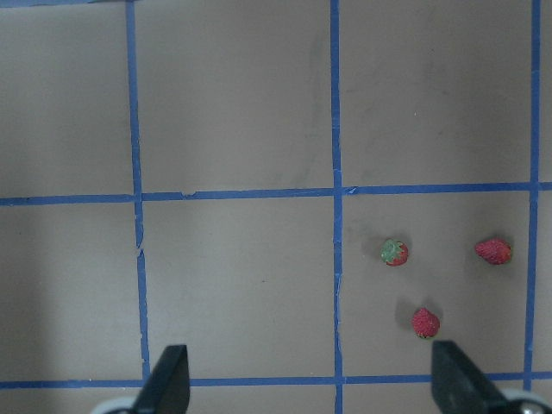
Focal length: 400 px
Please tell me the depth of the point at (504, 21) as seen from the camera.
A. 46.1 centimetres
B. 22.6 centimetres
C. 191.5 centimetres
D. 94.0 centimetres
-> A
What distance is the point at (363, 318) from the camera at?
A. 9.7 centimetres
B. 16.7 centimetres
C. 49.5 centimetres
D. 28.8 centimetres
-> C
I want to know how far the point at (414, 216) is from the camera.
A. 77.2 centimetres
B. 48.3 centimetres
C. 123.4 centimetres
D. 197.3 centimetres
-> B
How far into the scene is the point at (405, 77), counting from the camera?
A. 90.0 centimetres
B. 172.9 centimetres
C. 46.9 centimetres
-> C
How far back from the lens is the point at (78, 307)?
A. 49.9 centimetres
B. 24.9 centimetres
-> A
